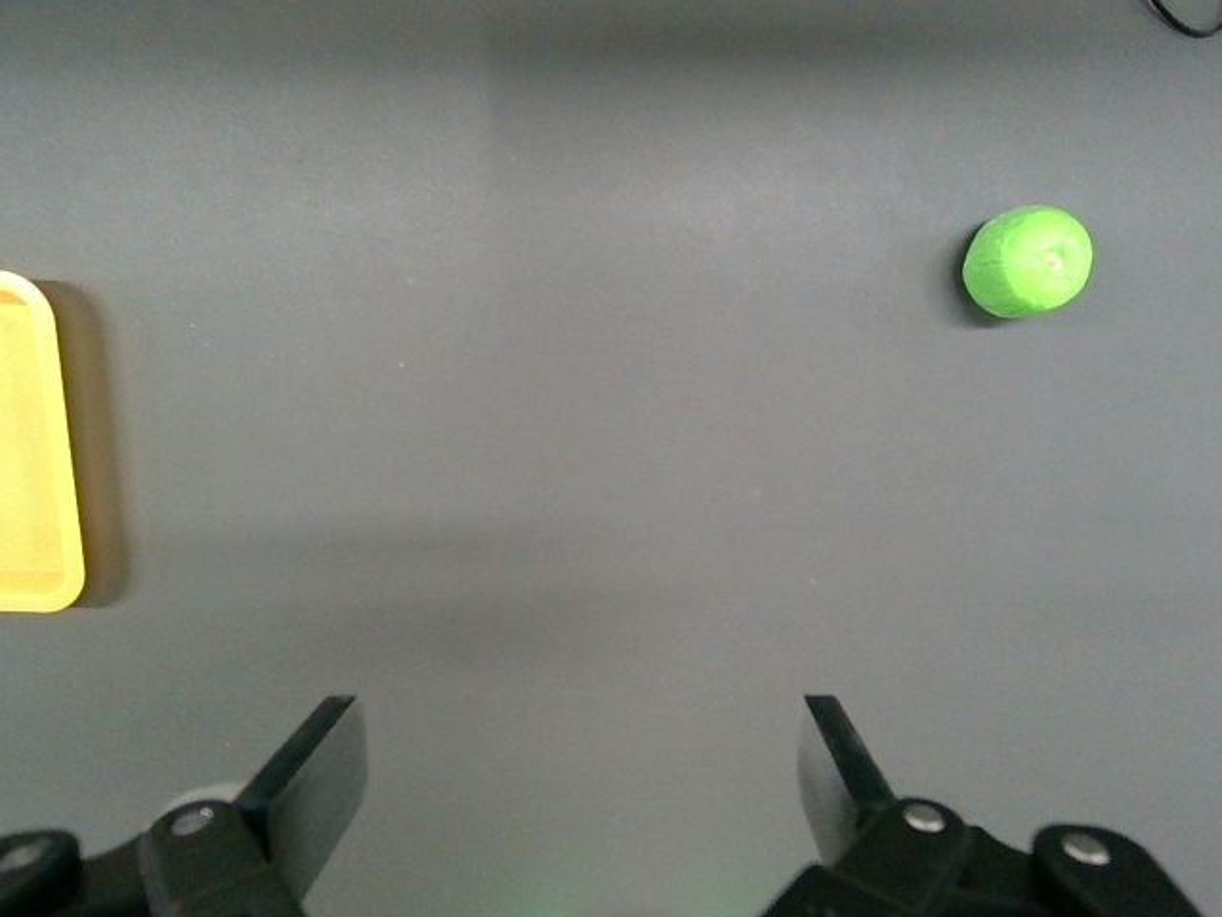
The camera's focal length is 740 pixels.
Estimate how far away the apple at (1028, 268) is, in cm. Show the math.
True span: about 7.2 cm
Endpoints: (1012, 209), (1040, 312)
Span in pixels = sqrt((1040 - 1012)^2 + (312 - 209)^2) = 107 px
Distance from the camera = focal length * true span / span in pixels = 740 * 7.2 / 107 = 49.8 cm
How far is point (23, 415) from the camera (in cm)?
57.3
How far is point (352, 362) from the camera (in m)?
0.562
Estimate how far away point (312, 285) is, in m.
0.551
